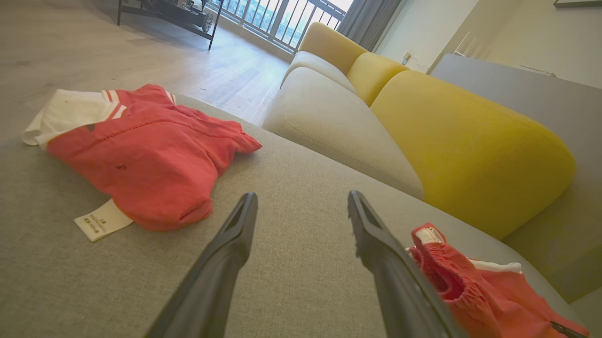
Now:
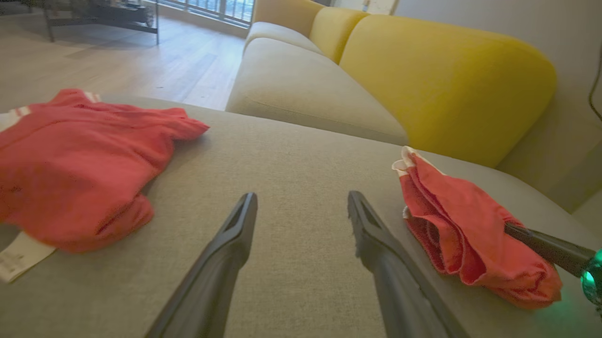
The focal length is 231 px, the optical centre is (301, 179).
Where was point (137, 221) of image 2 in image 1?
[202, 216]
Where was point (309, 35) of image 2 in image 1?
[348, 75]
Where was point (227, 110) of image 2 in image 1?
[265, 127]
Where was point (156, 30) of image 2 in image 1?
[211, 37]
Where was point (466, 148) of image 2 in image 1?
[477, 215]
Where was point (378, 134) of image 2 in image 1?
[397, 182]
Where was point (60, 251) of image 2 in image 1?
[135, 225]
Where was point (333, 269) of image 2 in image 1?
[349, 298]
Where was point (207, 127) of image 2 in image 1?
[260, 146]
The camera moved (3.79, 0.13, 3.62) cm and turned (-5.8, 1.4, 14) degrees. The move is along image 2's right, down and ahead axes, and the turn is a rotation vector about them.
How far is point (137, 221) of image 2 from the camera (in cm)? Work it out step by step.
In image 1: (202, 216)
Lens distortion: small
Corrected for the turn = (202, 216) rotated by (5.8, -1.4, -14) degrees = (206, 216)
Parallax in x = 206 − 137 = 69 px
Pixels from centre = 206 − 301 = -95 px
Depth = (focal length × move right − pixels from centre × move ahead) / parallax = (231 × 3.79 − (-95) × 3.62) / 69 = (875.49 − (-343.9)) / 69 = 1219.39 / 69 = 17.7 cm
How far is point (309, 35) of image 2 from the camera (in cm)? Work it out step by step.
In image 1: (348, 75)
Lens distortion: small
Corrected for the turn = (348, 75) rotated by (5.8, -1.4, -14) degrees = (314, 38)
Parallax in x = 314 − 309 = 5 px, too small to triangulate
Depth ≈ 246.7 cm
